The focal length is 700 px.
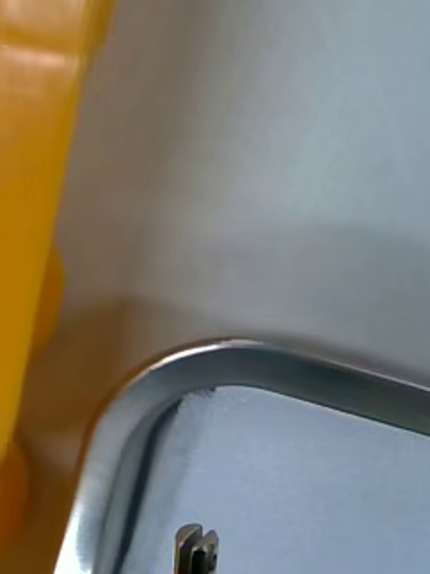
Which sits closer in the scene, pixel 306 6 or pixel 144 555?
pixel 306 6

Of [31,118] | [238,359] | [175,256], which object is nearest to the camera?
[31,118]

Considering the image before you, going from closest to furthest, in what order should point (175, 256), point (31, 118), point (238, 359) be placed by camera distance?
point (31, 118) → point (238, 359) → point (175, 256)

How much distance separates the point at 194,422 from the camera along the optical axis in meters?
0.195

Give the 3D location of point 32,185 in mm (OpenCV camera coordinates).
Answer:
(-30, -17, 115)

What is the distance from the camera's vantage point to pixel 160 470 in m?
0.198

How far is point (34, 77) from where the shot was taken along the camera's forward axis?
111 mm

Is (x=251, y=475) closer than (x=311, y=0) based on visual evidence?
No

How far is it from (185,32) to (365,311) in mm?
86

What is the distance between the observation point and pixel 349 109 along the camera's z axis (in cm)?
17.8

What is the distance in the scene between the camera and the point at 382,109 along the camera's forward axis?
0.178 metres

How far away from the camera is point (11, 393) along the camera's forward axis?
12.4 centimetres

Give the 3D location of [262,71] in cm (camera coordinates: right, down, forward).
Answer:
(1.2, -5.3, 17.6)

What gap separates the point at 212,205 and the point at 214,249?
0.012 meters

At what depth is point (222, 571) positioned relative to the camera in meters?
0.208

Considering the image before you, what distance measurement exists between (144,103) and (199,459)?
3.88 inches

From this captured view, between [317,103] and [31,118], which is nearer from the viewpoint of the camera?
[31,118]

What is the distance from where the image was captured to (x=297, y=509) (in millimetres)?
202

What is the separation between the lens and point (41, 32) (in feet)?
0.358

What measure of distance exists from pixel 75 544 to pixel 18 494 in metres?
0.034

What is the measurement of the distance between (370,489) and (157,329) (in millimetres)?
77

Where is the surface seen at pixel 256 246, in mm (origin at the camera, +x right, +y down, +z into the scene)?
(11, -11, 187)

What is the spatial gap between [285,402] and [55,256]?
74mm
